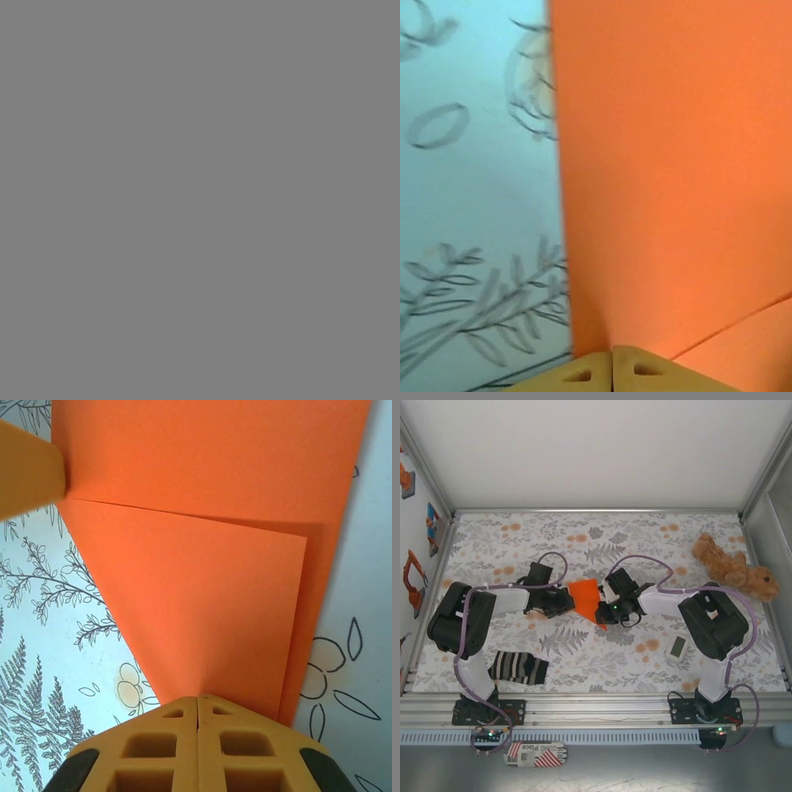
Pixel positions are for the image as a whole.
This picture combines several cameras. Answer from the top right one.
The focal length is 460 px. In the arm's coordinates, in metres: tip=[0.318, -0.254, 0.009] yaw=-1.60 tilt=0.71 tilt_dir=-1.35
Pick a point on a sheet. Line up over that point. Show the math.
Sheet: pixel (701, 130)
Spot straight below the gripper: (605, 367)
Gap right in the image ≈ 0.026 m
Gap up in the image ≈ 0.046 m
Image right, in the arm's axes = (cos(yaw), sin(yaw)) = (cos(-1.60), sin(-1.60)) = (-0.029, -1.000)
Image up, in the arm's axes = (-sin(yaw), cos(yaw)) = (1.000, -0.029)
Move = gap right · image right + gap up · image up = 0.026 · (-0.029, -1.000) + 0.046 · (1.000, -0.029) = (0.045, -0.027) m
New position = tip + move = (0.318, -0.254) + (0.045, -0.027) = (0.363, -0.281) m
Distance to move = √(0.045² + (-0.027)²) = 0.052 m
Already lined up (within 0.02 m)? 0.052 ≥ 0.02, so no
